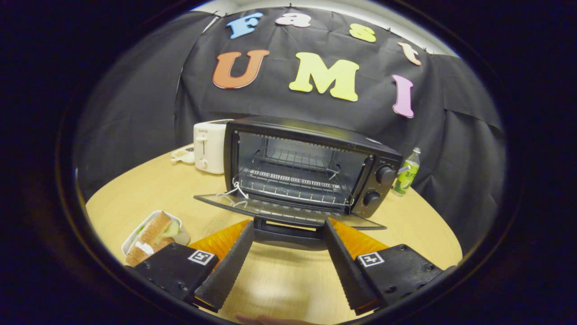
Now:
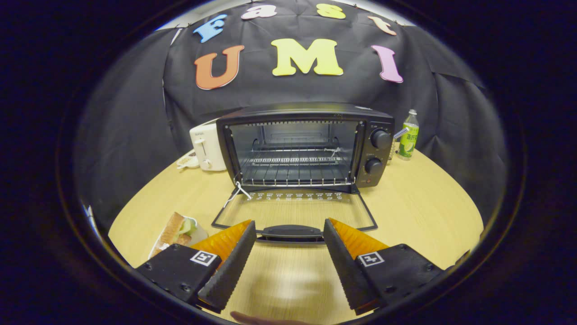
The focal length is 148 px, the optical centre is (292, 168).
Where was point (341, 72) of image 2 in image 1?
[355, 98]
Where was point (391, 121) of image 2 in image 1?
[399, 158]
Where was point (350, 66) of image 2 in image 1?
[365, 93]
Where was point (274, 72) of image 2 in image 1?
[290, 85]
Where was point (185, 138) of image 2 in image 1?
[186, 131]
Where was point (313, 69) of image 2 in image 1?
[329, 90]
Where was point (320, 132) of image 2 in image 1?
[324, 157]
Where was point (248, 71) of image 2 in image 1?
[266, 79]
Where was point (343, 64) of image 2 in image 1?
[360, 90]
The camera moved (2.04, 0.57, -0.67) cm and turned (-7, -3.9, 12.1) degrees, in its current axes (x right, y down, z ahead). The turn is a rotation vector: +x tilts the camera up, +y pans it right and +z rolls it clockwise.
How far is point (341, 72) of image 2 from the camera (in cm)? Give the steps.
In image 1: (355, 98)
Lens distortion: too large to triangulate
Depth by eye ≈ 53.9 cm
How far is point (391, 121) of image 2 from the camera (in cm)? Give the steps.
In image 1: (399, 158)
Lens distortion: too large to triangulate
Depth by eye ≈ 20.4 cm
